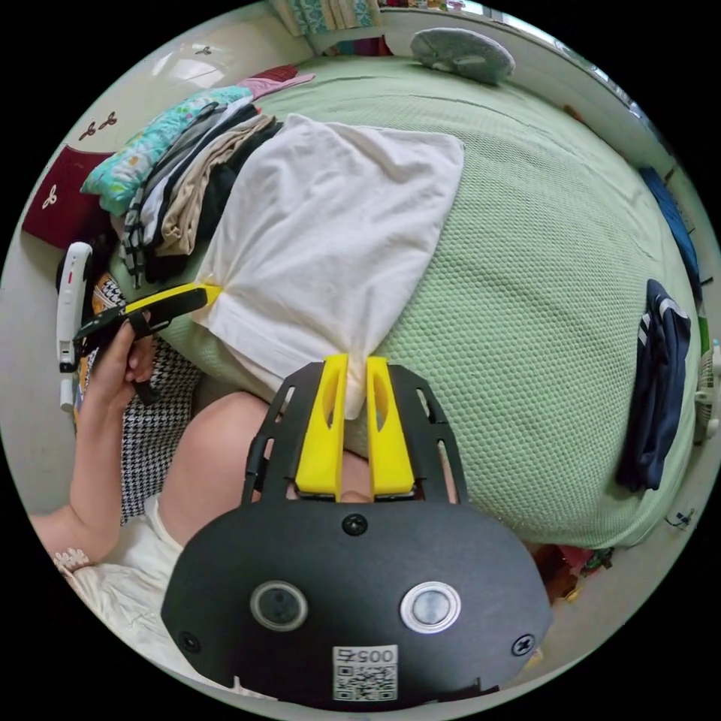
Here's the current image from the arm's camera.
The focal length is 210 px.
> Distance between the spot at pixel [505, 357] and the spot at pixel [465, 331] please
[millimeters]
44 millimetres
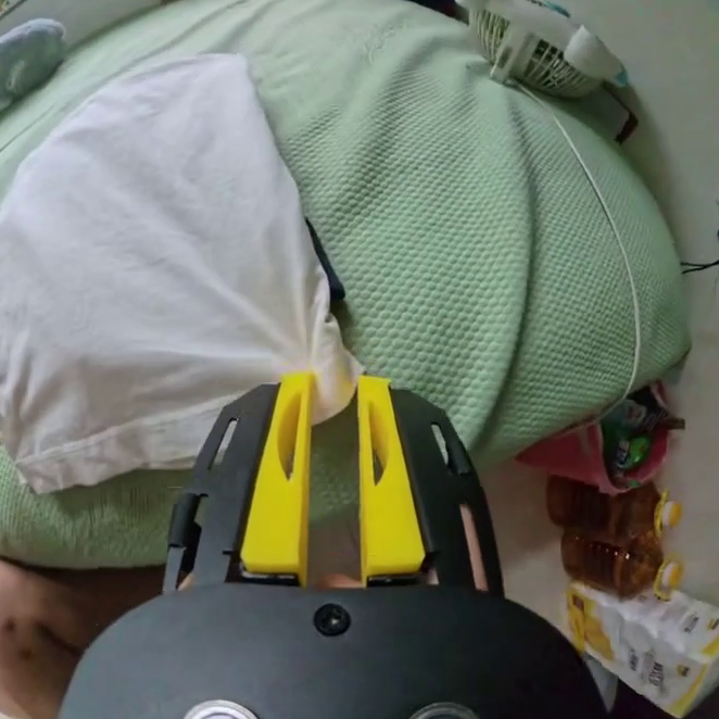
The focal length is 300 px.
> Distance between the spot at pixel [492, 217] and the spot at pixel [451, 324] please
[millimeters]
104 millimetres
